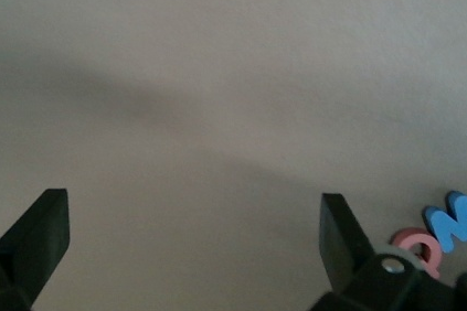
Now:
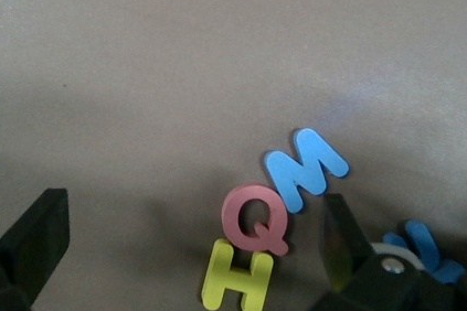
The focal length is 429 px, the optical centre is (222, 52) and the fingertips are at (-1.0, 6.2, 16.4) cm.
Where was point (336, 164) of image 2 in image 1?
out of view
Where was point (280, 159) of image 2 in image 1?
[440, 216]
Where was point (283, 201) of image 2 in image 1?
[439, 244]
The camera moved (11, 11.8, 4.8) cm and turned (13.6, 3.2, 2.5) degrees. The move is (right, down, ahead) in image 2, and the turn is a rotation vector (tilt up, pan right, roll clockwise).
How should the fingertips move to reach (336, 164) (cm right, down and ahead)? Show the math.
In image 1: out of view, so can't triangulate
Estimated depth: about 21.7 cm
Right of the camera = (x - centre x) * depth / focal length = (336 - 222) * 21.7 / 429 = 5.8 cm
Down from the camera = (y - centre y) * depth / focal length = (164 - 52) * 21.7 / 429 = 5.7 cm
From the fingertips = (right, down, depth) - fingertips = (5.8, 5.7, 21.7) - (-1.0, 6.2, 16.4) = (6.8, -0.5, 5.3) cm
Would the fingertips close on that exact spot? no
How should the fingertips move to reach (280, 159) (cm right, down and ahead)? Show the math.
In image 1: (440, 216)
Lens distortion: small
Without the rotation = (440, 216) rotated by (-13.6, -3.2, -2.5) degrees = (446, 329)
Parallax in y = 329 - 159 = 170 px
Pixels from centre = 329 - 52 = 277 px
Depth = (focal length * move down - pixels from centre * move ahead) / parallax = (429 * 11.8 - 277 * 4.8) / 170 = (5062.2 - 1329.6) / 170 = 3732.6 / 170 = 22.0 cm
Right of the camera = (x - centre x) * depth / focal length = (280 - 222) * 22.0 / 429 = 3.0 cm
Down from the camera = (y - centre y) * depth / focal length = (159 - 52) * 22.0 / 429 = 5.5 cm
From the fingertips = (right, down, depth) - fingertips = (3.0, 5.5, 22.0) - (-1.0, 6.2, 16.4) = (4.0, -0.7, 5.6) cm
Would the fingertips close on that exact spot? no
